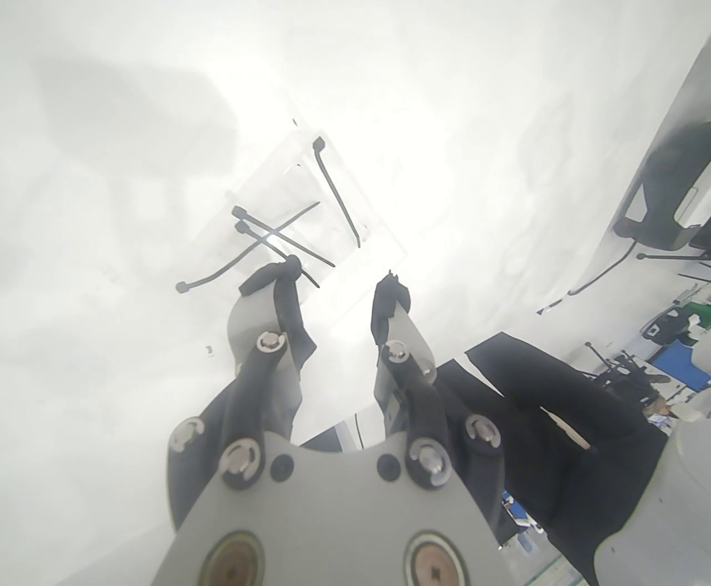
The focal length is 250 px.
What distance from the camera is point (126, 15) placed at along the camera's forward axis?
0.10 metres

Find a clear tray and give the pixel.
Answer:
[371, 222]

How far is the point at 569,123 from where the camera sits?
0.22 meters

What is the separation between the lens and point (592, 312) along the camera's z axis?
255.7 centimetres

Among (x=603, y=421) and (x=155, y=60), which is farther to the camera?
(x=603, y=421)

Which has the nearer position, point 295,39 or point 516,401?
point 295,39

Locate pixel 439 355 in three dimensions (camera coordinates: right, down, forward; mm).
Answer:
(137, 91, 348)

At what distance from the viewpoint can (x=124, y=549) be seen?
0.27m

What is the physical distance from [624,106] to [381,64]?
27.0 centimetres

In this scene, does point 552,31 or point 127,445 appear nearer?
point 552,31

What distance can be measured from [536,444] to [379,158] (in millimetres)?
691

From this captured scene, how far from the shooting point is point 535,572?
354.9 cm

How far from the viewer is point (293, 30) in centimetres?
11.8

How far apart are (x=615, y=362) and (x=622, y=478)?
466.4 centimetres

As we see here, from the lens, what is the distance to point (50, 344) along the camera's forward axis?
145 mm

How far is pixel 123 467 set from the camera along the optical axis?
217mm

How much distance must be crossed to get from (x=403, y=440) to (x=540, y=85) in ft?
0.88

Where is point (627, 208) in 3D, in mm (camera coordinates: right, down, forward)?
(1980, -570, 1714)
